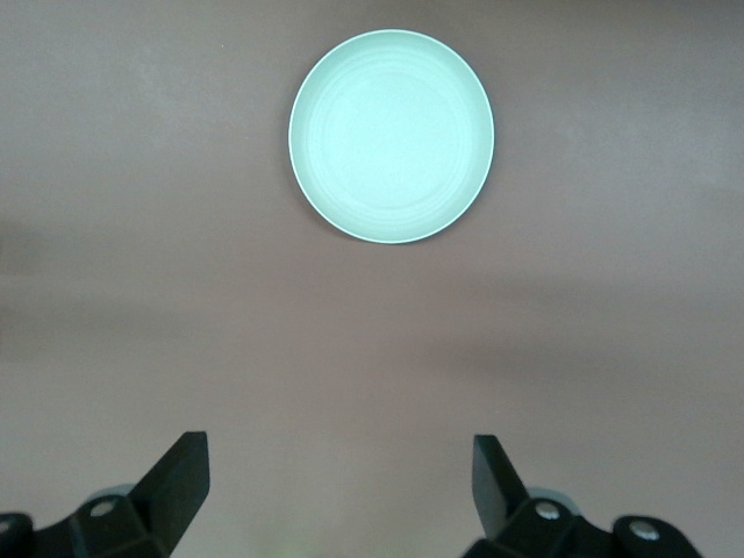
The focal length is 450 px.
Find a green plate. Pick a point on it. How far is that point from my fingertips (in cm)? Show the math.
Where the fingertips would meet: pixel (345, 444), depth ≈ 16.4 cm
Green plate: pixel (392, 136), depth ≈ 51.0 cm
Forward = object depth − fingertip depth = 51.0 − 16.4 = 34.6 cm
Right of the fingertips ≈ 3.1 cm
Down from the fingertips ≈ -22.3 cm
Distance = √(forward² + right² + down²) = √(34.6² + 3.1² + (-22.3)²) = 41.3 cm
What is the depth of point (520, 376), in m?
0.584
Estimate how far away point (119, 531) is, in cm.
9.8
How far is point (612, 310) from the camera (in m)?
0.564
